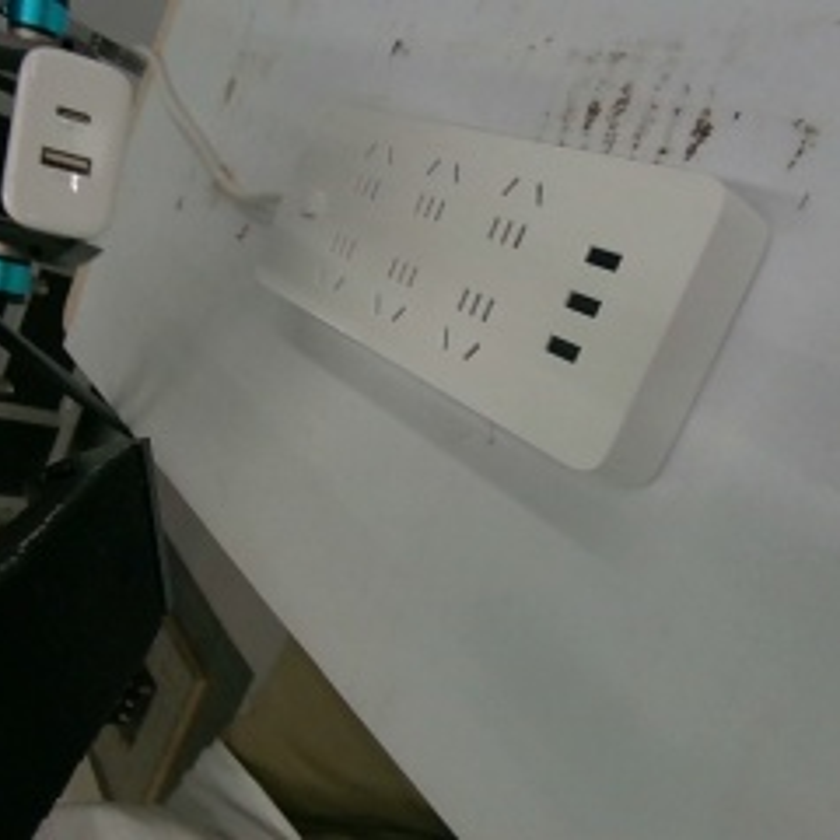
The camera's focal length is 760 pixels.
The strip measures 8.4 cm across.
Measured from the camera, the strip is 24.0 cm away.
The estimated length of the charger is 4.7 cm.
